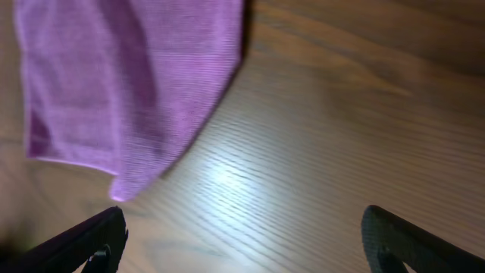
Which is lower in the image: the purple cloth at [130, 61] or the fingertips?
the fingertips
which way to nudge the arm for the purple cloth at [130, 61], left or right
left
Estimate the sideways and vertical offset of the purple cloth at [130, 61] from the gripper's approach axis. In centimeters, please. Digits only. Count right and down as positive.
(-10.6, -3.8)
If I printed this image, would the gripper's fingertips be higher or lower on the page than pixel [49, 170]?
lower
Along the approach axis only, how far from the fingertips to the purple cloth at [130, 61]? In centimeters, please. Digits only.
16.9
